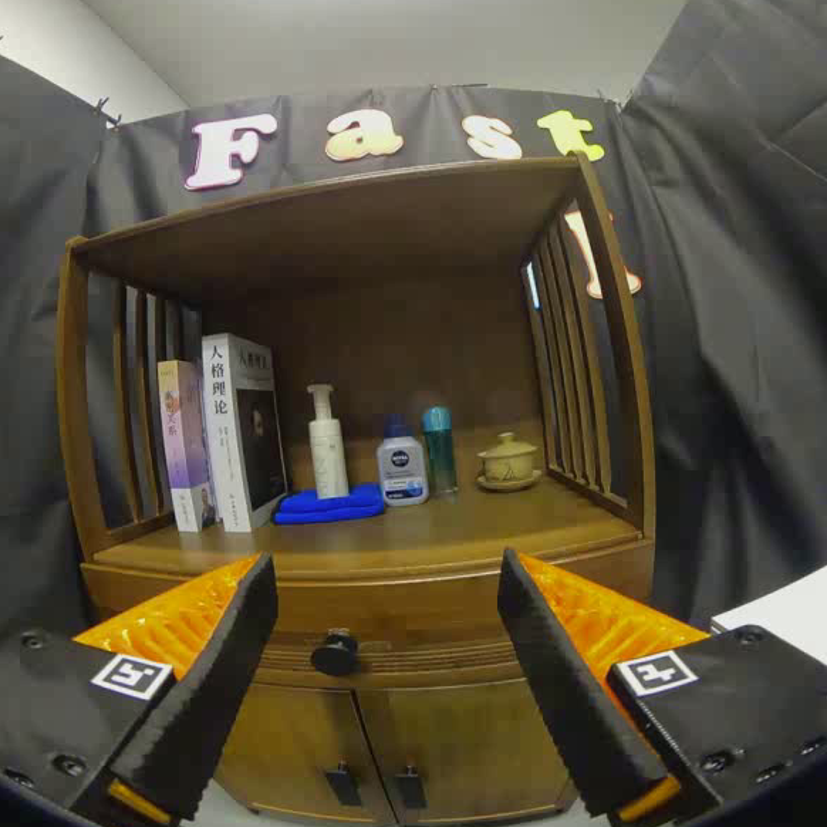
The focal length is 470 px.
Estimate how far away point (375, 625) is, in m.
0.344
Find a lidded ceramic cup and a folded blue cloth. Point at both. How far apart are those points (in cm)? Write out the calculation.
Lidded ceramic cup: at (507, 459), depth: about 60.0 cm
Folded blue cloth: at (326, 506), depth: about 54.6 cm
Gap across the image: about 24.2 cm
Depth gap = 60.0 - 54.6 = 5.4 cm
Distance = sqrt(gap across the image^2 + depth gap^2) = sqrt(24.2^2 + 5.4^2) = 24.8 cm
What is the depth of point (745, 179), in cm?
83.3
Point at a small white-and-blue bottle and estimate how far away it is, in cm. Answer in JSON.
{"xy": [402, 465], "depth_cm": 60.3}
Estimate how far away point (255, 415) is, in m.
0.599
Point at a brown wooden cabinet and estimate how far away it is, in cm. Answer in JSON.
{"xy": [384, 698], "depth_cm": 33.6}
